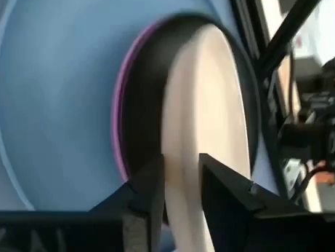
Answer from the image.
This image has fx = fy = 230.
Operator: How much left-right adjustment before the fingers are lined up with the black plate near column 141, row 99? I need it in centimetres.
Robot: Probably 2.2 cm left.
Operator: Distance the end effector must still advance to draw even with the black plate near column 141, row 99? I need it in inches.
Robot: It's 2.2 in.
